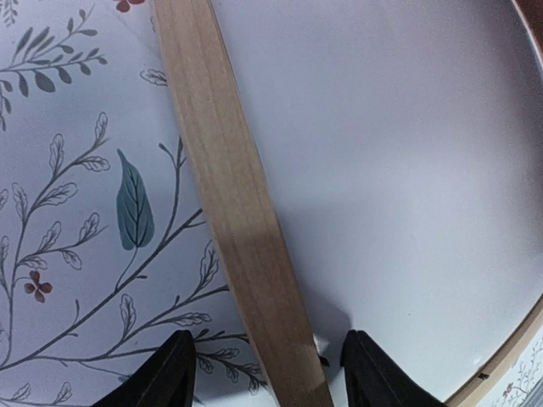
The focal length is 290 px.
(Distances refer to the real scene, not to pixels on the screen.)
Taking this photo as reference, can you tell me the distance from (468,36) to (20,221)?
281mm

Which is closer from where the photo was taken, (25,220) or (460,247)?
(25,220)

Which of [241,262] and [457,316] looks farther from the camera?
[457,316]

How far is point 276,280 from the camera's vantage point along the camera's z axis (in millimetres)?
90

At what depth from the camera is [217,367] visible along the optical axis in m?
0.099

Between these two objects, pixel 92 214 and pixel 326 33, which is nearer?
pixel 92 214

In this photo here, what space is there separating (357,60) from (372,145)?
41 millimetres

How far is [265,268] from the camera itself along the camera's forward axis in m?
0.089

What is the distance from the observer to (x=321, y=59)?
0.114 metres

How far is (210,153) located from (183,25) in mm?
48

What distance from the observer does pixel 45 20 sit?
8.3cm

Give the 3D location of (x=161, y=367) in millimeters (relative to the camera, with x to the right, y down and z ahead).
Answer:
(-30, 46, 67)

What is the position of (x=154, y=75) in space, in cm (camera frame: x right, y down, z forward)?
(-4.3, -4.7, 9.7)

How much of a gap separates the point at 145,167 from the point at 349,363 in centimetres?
10.0

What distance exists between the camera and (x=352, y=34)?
0.120 m

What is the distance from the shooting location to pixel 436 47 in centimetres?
13.9

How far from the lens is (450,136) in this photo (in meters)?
0.137

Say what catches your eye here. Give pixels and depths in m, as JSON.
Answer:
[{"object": "white sheet", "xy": [382, 153], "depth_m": 0.121}]
